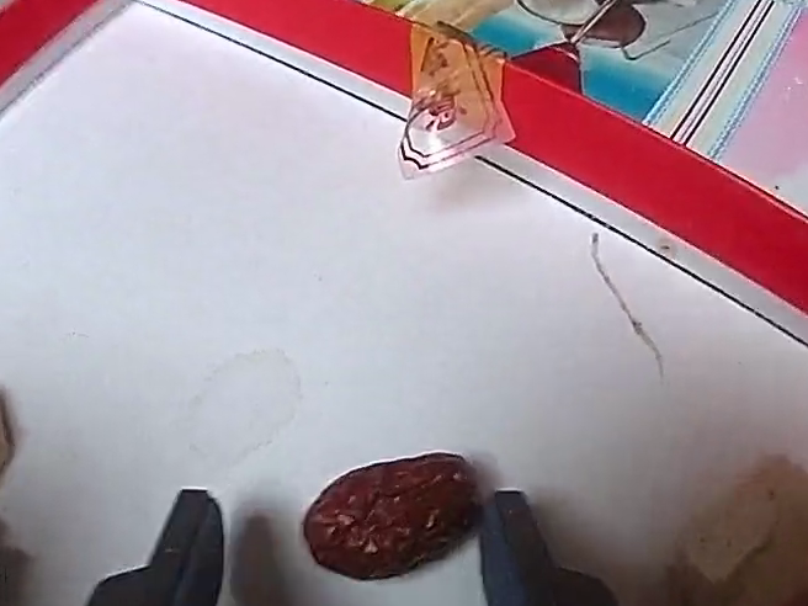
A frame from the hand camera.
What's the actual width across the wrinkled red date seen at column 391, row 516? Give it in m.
0.019 meters
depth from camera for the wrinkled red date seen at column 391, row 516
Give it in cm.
11.9 centimeters
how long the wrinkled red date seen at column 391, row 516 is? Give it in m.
0.029 meters
